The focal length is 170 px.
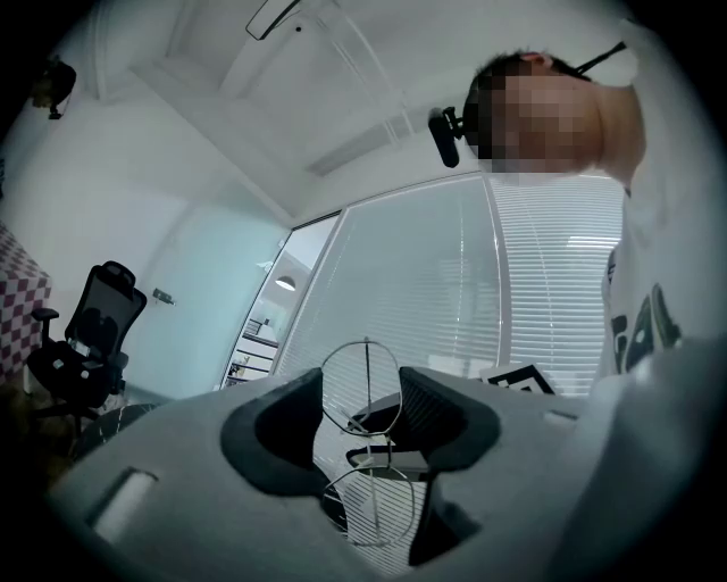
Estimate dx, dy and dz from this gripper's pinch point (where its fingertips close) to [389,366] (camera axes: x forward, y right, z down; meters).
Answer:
(0.543, 0.095, 0.258)

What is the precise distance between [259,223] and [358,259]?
5.115 ft

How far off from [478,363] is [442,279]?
0.375 meters

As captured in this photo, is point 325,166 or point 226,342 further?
point 325,166

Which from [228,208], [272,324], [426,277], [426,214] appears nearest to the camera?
[426,277]

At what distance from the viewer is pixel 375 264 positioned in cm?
97.3

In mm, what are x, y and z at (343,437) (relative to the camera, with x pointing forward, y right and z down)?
(575, -81, 608)

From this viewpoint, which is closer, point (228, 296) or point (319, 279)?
point (319, 279)

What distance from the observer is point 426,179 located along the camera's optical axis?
3.694 ft

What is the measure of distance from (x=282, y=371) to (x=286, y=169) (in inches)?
105.10

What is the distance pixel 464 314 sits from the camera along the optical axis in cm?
60.1

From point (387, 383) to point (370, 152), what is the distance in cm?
280.1

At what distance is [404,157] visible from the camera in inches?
59.53

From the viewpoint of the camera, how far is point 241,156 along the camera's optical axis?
155.8 cm

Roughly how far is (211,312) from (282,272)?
112.5cm

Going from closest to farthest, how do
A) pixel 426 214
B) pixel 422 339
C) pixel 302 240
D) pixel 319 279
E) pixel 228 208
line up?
pixel 422 339, pixel 426 214, pixel 319 279, pixel 228 208, pixel 302 240

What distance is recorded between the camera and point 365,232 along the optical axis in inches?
46.33

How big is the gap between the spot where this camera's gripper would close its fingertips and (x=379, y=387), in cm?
62.0

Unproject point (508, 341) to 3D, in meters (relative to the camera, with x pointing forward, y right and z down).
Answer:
(0.472, 0.496, 0.179)

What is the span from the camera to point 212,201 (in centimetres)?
135.6

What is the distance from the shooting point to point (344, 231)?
4.353 feet

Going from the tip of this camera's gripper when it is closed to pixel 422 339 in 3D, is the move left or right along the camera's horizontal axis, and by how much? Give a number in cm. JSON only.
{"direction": "right", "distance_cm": 22.3}

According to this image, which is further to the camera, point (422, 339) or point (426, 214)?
point (426, 214)

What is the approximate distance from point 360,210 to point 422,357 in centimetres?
121.8

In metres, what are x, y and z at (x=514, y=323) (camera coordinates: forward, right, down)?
(0.486, 0.531, 0.120)

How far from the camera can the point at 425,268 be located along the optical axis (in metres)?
0.788

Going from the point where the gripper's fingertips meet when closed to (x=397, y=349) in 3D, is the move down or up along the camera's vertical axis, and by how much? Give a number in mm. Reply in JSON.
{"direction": "down", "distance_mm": 194}
